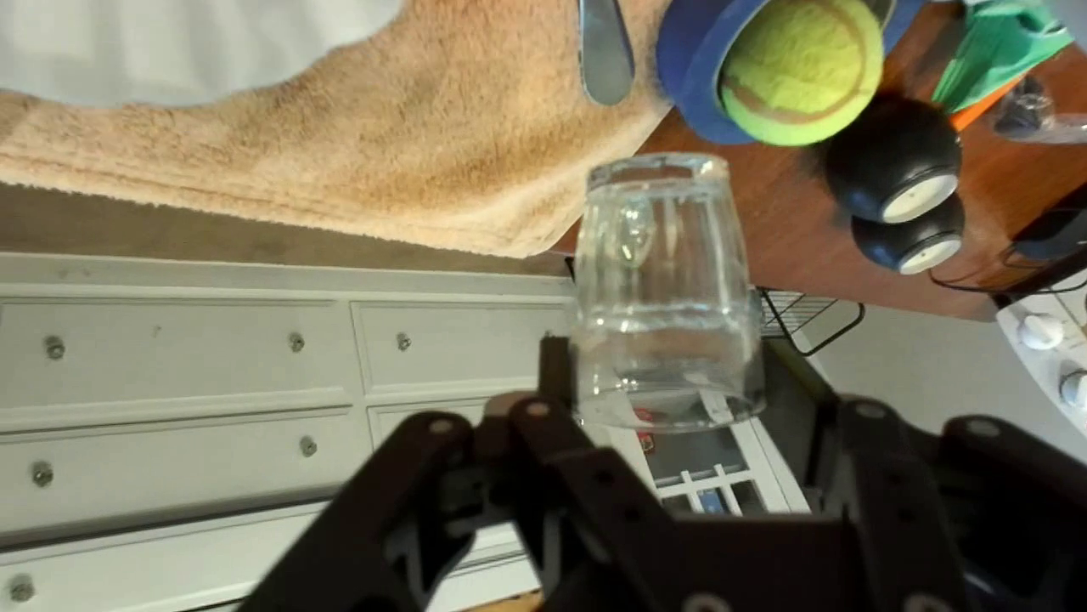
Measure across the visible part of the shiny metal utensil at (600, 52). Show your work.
True span ≈ 2.3 cm
Opposite edges: (579, 52), (632, 52)
Span in pixels = 632 - 579 = 53 px
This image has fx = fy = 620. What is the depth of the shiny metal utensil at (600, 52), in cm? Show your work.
Distance = focal length * true span / span in pixels = 620 * 2.3 / 53 = 26.9 cm
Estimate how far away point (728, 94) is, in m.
0.255
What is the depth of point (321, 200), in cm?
27.4
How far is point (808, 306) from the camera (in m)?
2.218
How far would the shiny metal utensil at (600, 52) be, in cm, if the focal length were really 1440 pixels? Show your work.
Distance = focal length * true span / span in pixels = 1440 * 2.3 / 53 = 62.5 cm
